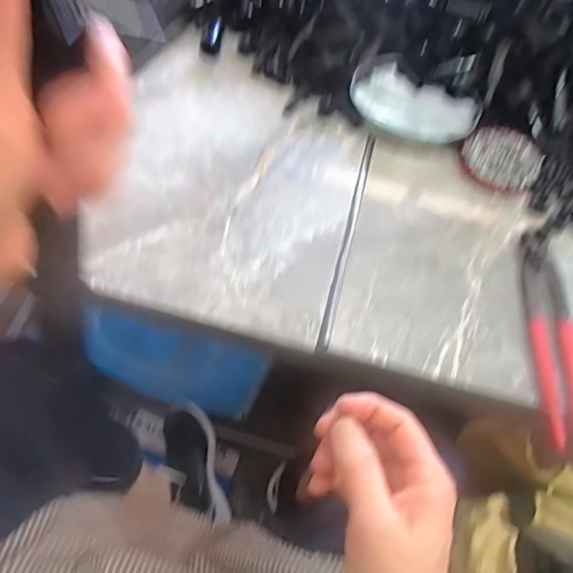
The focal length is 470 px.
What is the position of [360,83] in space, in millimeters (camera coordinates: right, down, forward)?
(80, -219, 507)

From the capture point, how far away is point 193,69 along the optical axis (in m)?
0.526

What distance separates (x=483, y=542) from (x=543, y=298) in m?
0.244

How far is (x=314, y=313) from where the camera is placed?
0.401m

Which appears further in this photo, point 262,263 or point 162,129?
point 162,129

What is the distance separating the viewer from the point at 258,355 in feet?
3.649

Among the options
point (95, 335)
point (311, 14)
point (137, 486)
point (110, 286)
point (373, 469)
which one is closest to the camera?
point (373, 469)

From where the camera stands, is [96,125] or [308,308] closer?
[96,125]

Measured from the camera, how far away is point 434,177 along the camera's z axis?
19.06 inches

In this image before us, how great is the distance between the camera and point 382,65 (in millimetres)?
515

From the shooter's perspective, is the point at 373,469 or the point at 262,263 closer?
the point at 373,469

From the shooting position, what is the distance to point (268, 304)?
402 millimetres

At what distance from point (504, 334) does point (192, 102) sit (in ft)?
1.269

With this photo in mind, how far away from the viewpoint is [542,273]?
1.408 ft

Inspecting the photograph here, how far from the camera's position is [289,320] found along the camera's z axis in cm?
39.6

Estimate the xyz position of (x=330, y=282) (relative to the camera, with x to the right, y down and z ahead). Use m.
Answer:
(0.039, -0.004, 0.416)

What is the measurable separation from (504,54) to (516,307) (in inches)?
10.85

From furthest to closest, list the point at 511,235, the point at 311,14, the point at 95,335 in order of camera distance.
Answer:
1. the point at 95,335
2. the point at 311,14
3. the point at 511,235

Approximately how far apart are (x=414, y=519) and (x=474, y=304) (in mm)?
216

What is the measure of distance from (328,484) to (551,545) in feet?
1.587

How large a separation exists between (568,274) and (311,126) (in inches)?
11.45

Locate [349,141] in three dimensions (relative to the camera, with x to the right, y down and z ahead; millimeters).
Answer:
(66, -153, 494)

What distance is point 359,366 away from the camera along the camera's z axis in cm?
38.7
